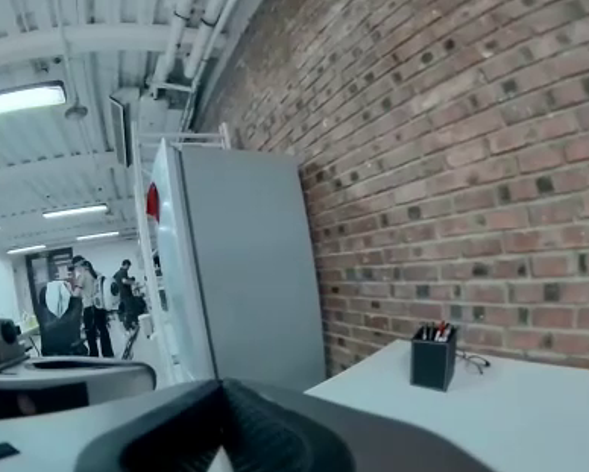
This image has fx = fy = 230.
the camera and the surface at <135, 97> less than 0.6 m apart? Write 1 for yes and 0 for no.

0

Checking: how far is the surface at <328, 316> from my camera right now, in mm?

approximately 1017 mm

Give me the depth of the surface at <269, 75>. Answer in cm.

approximately 113.6 cm

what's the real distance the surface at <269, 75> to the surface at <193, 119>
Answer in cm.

approximately 119.8 cm

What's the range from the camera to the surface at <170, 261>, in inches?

approximately 28.4 in

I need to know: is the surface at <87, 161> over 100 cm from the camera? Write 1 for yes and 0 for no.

1

